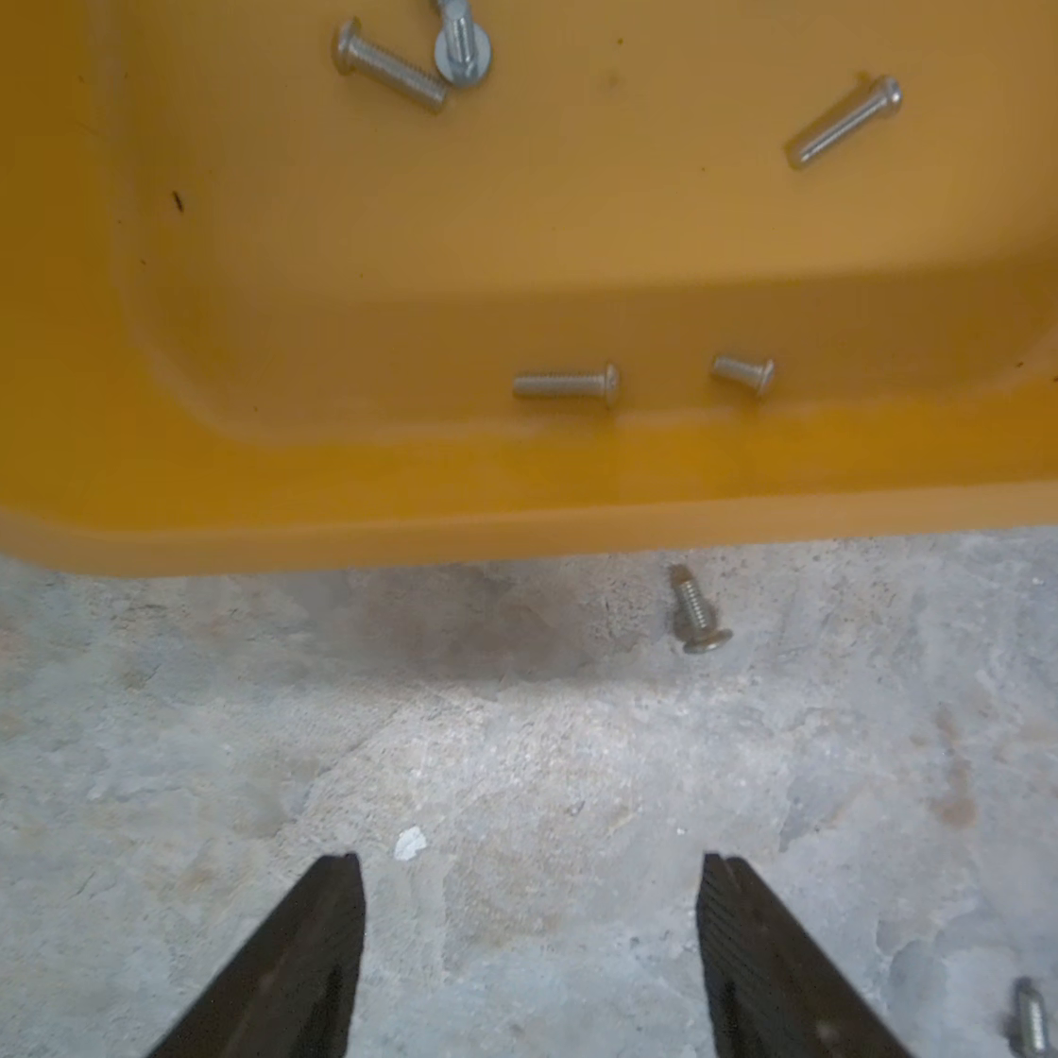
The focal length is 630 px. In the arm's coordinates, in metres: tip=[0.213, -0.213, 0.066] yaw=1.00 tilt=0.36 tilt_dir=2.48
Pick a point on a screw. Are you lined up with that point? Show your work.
Screw: pixel (877, 103)
Where the gripper would land: (528, 715)
Gap right in the image ≈ 0.073 m
Gap up in the image ≈ 0.125 m
Image right, in the arm's axes = (cos(yaw), sin(yaw)) = (cos(1.00), sin(1.00)) = (0.540, 0.841)
Image up, in the arm's axes = (-sin(yaw), cos(yaw)) = (-0.841, 0.540)
Move = gap right × image right + gap up × image up = 0.073 × (0.540, 0.841) + 0.125 × (-0.841, 0.540) = (-0.066, 0.129) m
Goal = tip + move = (0.213, -0.213) + (-0.066, 0.129) = (0.147, -0.084) m
Distance to move = √((-0.066)² + 0.129²) = 0.145 m
Lined up (within 0.02 m)? 0.145 ≥ 0.02, so no
